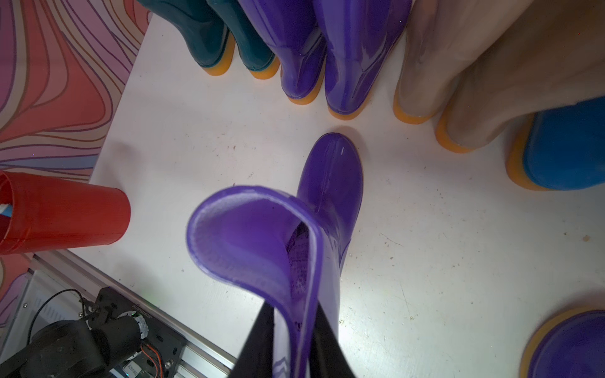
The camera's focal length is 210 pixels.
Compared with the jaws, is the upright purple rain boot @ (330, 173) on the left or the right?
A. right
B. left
A
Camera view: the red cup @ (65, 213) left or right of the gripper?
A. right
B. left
B
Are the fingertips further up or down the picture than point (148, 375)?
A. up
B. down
A
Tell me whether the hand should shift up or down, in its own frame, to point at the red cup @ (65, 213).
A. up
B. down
B
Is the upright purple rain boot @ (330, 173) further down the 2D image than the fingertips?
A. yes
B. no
B
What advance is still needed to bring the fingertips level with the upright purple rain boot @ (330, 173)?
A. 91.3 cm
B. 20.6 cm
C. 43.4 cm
B
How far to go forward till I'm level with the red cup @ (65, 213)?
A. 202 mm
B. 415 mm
A
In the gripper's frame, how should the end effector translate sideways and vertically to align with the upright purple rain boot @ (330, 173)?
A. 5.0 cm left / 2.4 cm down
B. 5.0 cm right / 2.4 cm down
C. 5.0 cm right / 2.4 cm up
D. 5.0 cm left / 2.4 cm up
B
